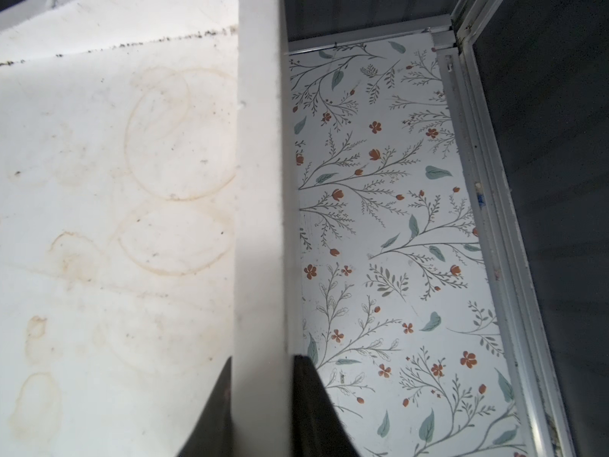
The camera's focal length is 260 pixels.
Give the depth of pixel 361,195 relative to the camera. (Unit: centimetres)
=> roughly 35.7 centimetres
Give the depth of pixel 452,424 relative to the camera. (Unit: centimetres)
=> roughly 30.7 centimetres
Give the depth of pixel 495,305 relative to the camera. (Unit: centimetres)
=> roughly 33.0 centimetres
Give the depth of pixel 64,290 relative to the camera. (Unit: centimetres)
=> roughly 10.6 centimetres
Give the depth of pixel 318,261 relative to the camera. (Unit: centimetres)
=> roughly 34.1 centimetres
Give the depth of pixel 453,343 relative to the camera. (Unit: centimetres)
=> roughly 32.1 centimetres
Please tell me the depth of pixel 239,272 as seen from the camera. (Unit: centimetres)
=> roughly 7.3 centimetres
